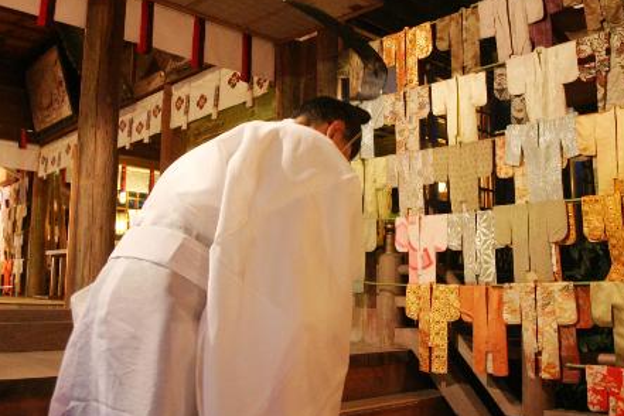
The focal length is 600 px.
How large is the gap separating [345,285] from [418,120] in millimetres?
4352

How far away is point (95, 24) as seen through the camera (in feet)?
22.5

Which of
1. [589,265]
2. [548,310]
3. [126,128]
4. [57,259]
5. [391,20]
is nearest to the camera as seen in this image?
[548,310]

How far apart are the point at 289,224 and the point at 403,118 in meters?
4.46

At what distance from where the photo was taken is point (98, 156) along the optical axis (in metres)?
6.85

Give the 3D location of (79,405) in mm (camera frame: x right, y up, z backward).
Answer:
(-660, -562, -1742)

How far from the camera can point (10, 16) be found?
11244 mm

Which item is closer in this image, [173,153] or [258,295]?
[258,295]

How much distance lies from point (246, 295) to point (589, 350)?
501cm

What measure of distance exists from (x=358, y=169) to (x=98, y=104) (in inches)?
122

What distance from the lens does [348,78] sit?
687cm

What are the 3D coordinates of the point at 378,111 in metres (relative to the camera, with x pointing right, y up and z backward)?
(0.70, 1.02, -6.26)

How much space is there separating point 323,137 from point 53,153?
12.5 meters

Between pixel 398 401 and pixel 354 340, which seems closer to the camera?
pixel 398 401

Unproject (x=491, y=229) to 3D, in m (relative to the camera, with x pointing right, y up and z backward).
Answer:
(1.56, -0.19, -5.16)

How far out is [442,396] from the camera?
5535mm

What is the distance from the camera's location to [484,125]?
21.5ft

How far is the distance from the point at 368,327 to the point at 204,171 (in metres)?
4.67

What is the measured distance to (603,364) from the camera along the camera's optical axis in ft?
14.7

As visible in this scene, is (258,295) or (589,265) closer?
(258,295)

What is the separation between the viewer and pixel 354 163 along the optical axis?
6339mm

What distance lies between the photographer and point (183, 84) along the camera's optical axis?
9.34 meters

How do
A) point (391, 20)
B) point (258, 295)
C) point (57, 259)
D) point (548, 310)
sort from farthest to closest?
point (57, 259), point (391, 20), point (548, 310), point (258, 295)
